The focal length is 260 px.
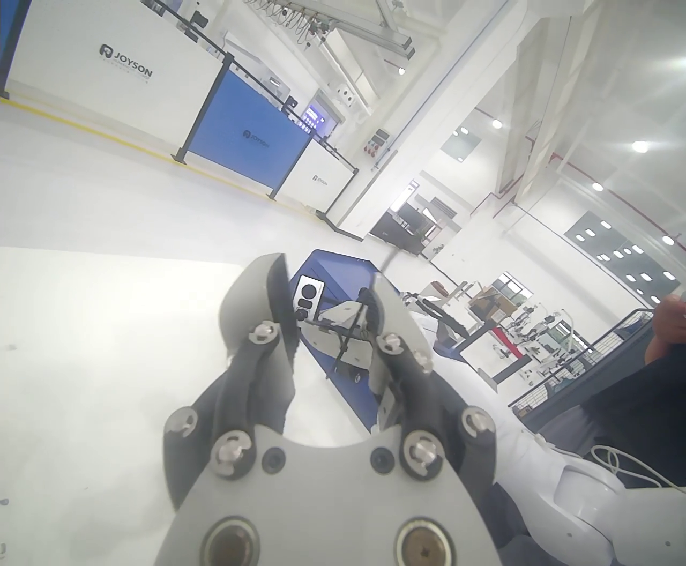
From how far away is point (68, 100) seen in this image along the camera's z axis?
77.75 inches

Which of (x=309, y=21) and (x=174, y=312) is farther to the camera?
(x=309, y=21)

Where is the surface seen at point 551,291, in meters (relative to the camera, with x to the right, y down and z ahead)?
(4.994, 0.209, 5.658)

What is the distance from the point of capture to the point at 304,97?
4537 mm

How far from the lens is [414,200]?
6375 millimetres

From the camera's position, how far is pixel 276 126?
10.439ft

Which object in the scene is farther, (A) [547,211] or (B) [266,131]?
(A) [547,211]

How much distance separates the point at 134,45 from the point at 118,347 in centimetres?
293.7

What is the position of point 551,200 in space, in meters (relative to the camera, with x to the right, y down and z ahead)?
(5.059, -1.911, 5.686)

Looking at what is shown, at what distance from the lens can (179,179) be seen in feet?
8.163

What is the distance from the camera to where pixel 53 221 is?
1249mm

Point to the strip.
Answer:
[352, 326]

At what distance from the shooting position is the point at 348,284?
29.38 inches

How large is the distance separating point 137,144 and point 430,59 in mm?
4397

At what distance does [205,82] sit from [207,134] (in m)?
0.509

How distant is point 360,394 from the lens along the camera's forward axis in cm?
60.7

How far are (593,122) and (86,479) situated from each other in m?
6.738

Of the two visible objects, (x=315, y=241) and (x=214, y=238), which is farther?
(x=315, y=241)
